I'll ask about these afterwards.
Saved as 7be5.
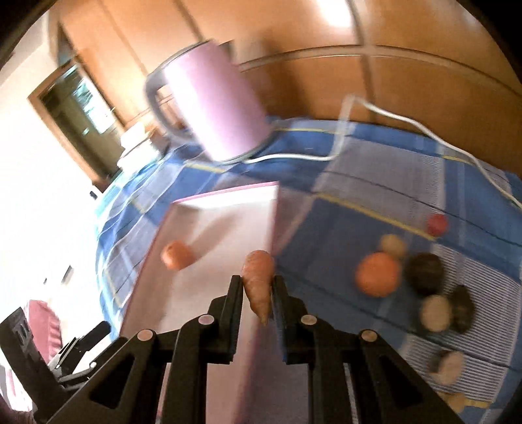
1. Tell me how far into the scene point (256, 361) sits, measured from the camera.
About 16.2 cm
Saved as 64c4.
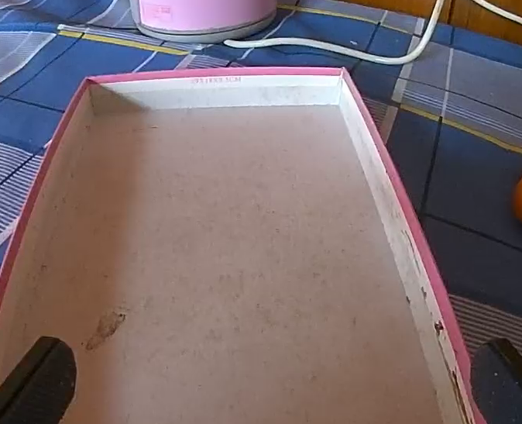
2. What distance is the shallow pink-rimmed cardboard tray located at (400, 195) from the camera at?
About 23.2 cm
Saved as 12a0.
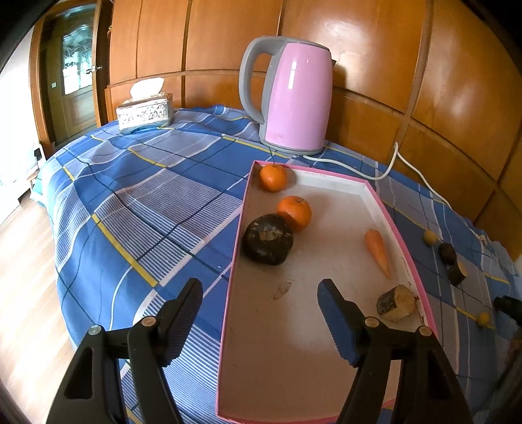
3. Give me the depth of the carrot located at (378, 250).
About 20.2 cm
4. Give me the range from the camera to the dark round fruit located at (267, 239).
About 18.1 cm
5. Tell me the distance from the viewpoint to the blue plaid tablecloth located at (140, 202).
About 24.1 cm
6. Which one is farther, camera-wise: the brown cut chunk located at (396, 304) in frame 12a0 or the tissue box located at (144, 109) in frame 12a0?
The tissue box
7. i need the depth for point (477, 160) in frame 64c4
About 31.2 cm
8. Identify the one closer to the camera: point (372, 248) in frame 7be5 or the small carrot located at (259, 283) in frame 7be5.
The small carrot located at (259, 283) in frame 7be5
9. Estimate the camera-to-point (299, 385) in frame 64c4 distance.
About 18.8 cm
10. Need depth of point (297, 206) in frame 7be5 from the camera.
About 25.7 cm
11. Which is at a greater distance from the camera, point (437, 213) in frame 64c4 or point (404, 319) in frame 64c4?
Point (437, 213) in frame 64c4
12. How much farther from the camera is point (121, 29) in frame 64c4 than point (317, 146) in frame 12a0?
7.0 cm
